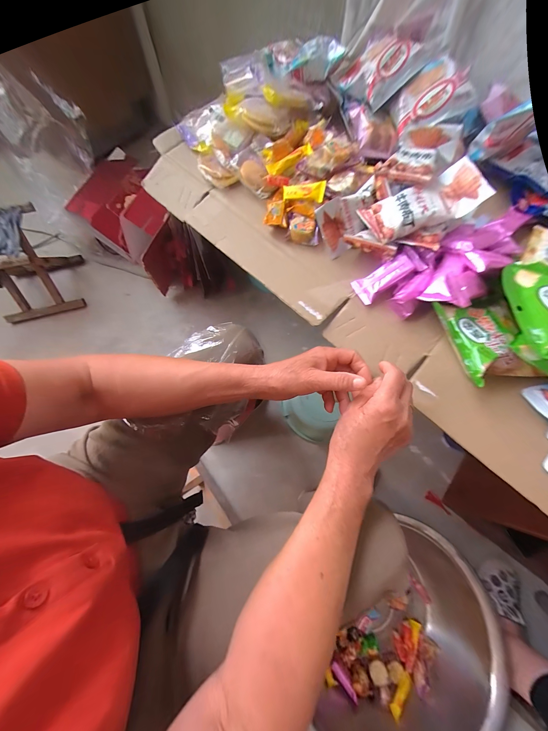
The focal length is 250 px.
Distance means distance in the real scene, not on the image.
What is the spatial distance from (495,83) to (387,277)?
50.0 centimetres

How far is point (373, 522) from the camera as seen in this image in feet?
0.92

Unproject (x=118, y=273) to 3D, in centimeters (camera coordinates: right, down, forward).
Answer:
(-58.3, -34.6, 92.5)

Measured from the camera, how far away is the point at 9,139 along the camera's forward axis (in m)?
0.71

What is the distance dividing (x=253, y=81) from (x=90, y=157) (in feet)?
3.00

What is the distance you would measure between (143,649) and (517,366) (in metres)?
0.53

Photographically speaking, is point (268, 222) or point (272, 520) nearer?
point (272, 520)

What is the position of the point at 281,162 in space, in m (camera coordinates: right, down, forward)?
(0.013, -0.355, 0.431)

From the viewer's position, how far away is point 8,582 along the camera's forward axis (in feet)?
0.56

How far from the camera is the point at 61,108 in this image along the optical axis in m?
0.79

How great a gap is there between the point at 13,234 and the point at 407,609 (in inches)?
66.17

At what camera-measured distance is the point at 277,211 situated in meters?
0.42

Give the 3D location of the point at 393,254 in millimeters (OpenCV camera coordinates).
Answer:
(173, -161, 358)

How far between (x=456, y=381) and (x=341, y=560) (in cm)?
27.6

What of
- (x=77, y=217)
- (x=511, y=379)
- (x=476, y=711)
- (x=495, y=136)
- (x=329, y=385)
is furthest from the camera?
(x=77, y=217)

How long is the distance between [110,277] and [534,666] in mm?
1561

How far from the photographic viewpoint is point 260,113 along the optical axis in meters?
0.47

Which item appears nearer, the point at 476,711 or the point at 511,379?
the point at 511,379

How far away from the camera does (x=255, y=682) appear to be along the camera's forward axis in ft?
0.65

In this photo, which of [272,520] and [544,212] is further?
[544,212]

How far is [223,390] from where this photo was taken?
31.0cm

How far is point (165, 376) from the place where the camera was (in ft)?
1.00

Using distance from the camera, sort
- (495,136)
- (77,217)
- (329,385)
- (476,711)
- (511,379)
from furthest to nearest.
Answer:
(77,217), (476,711), (495,136), (511,379), (329,385)
